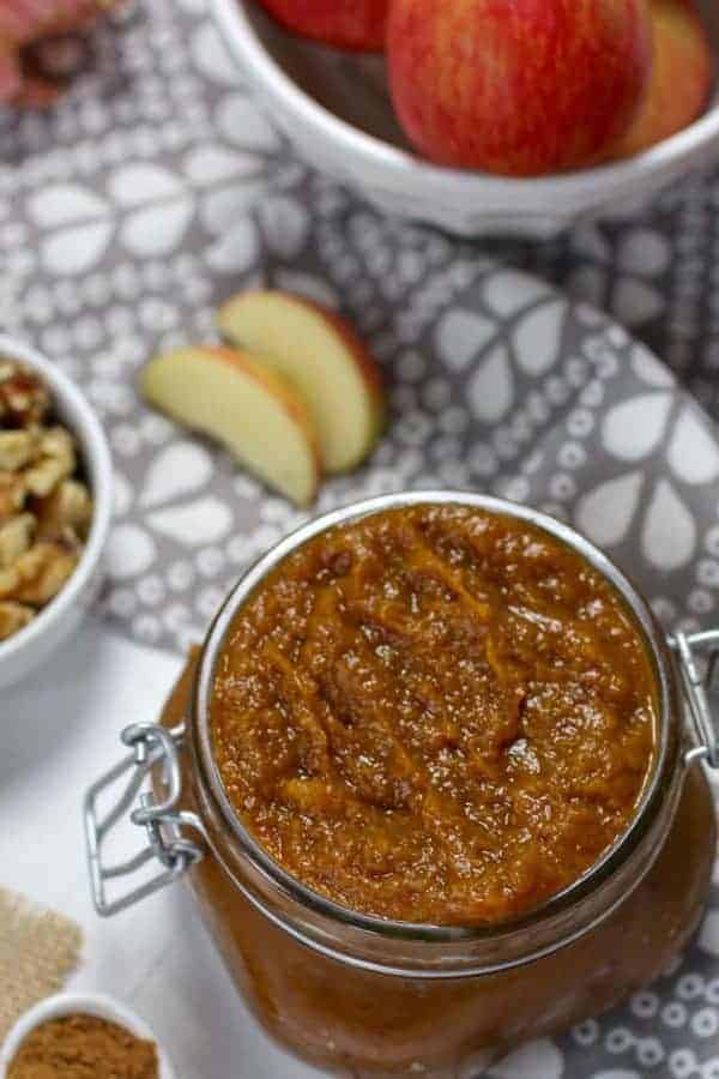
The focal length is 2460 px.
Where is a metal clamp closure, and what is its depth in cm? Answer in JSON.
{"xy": [142, 817], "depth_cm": 52.8}
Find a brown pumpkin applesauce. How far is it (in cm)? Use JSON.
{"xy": [434, 713], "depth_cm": 51.9}
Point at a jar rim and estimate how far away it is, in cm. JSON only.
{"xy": [429, 929], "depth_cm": 49.5}
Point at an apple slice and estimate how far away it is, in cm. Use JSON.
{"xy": [239, 414], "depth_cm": 65.6}
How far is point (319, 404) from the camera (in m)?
0.663
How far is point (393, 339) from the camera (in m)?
0.671
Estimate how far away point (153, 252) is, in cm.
70.0
